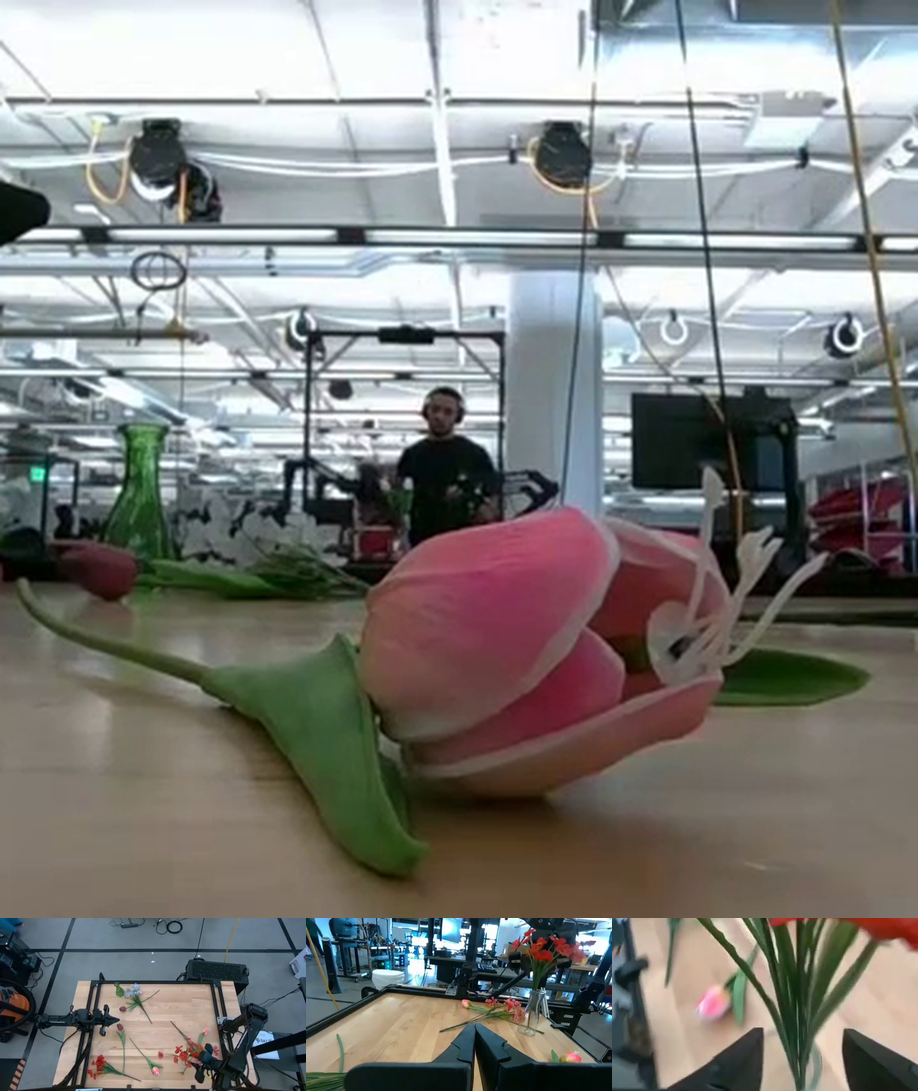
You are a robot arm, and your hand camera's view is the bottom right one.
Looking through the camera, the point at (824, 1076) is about 27.4 centimeters away.
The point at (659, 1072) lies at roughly 32.1 centimeters from the camera.
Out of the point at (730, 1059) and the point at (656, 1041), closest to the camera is the point at (730, 1059).
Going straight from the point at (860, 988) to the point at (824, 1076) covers 12.3 centimeters.
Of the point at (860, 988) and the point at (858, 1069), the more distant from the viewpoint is the point at (860, 988).
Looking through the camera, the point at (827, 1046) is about 29.1 centimeters away.
